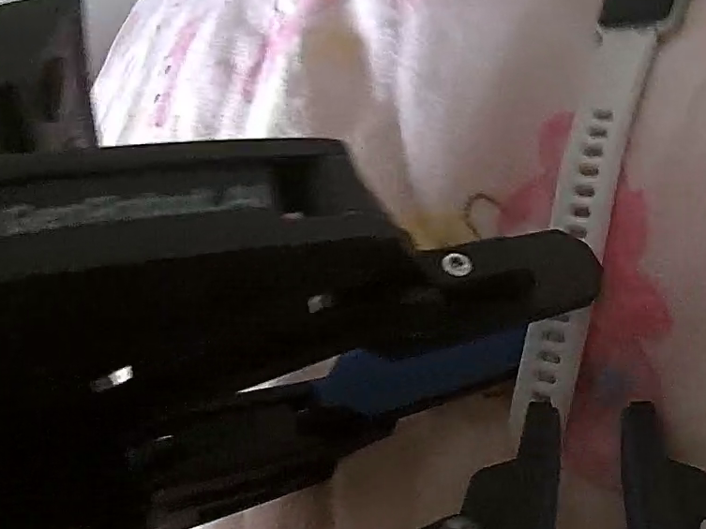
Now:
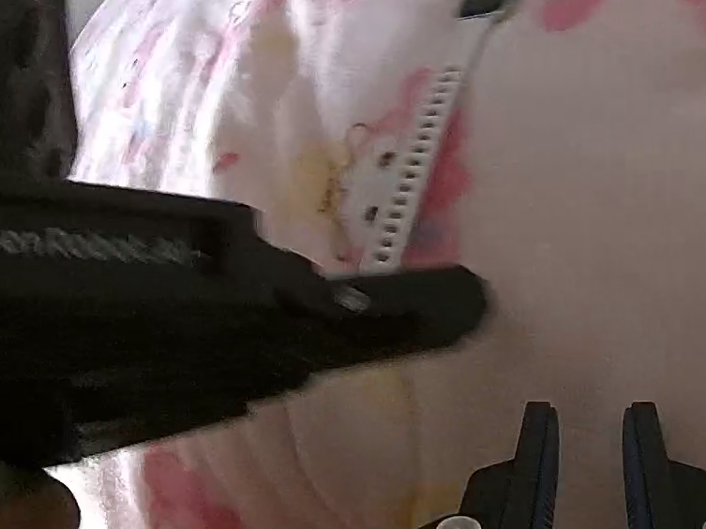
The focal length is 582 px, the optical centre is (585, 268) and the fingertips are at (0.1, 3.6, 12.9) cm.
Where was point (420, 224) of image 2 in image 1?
[597, 366]
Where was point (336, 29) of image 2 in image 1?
[419, 33]
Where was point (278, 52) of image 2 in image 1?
[341, 64]
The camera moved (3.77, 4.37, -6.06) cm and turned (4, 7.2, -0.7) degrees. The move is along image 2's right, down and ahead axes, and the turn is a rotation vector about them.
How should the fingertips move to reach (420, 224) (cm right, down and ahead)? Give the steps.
Match in image 1: (597, 366)
Lens distortion: small
With the camera's turn undone = (597, 366) rotated by (-4, -7.2, 0.7) degrees = (522, 409)
Disparity in y = 409 - 224 = 185 px
Pixels from centre = 409 - 268 = 141 px
Depth = (focal length * move down - pixels from centre * move ahead) / disparity = (582 * 4.37 - 141 * (-6.06)) / 185 = (2543.34 - (-854.46)) / 185 = 3397.8 / 185 = 18.4 cm
Right of the camera ~ -5.4 cm
Down from the camera ~ -1.5 cm
Offset = (right, down, depth) - fingertips = (-5.4, -1.5, 18.4) - (0.1, 3.6, 12.9) = (-5.5, -5.1, 5.5) cm
Would closing now pinch that exact spot? no
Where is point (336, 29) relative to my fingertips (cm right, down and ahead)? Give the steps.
Match in image 1: (419, 33)
Lens distortion: too large to triangulate
Depth ~ 23.4 cm
Right of the camera ~ -11.5 cm
Down from the camera ~ -11.1 cm
Offset = (right, down, depth) - fingertips = (-11.5, -11.1, 23.4) - (0.1, 3.6, 12.9) = (-11.6, -14.7, 10.5) cm
Would closing now pinch that exact spot? no
